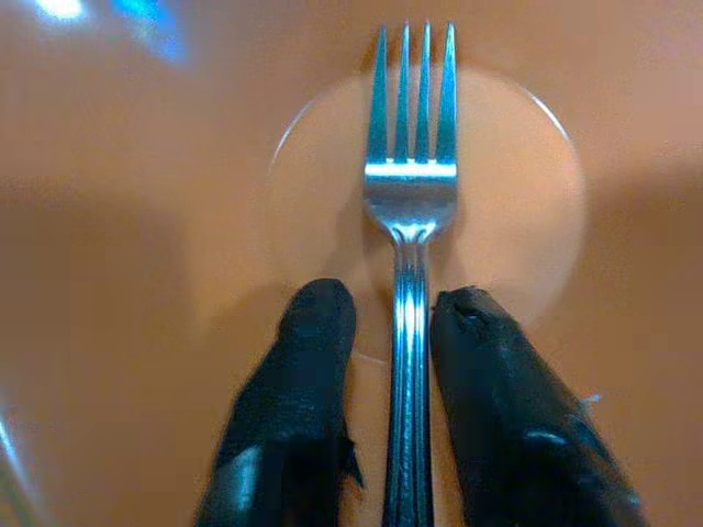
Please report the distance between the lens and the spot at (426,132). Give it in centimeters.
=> About 11.6 cm.
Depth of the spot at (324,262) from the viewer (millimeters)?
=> About 120 mm.
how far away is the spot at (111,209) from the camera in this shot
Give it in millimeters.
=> About 112 mm.
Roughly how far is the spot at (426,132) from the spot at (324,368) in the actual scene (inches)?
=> About 2.8 in.
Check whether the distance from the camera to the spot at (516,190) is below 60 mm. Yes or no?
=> No.
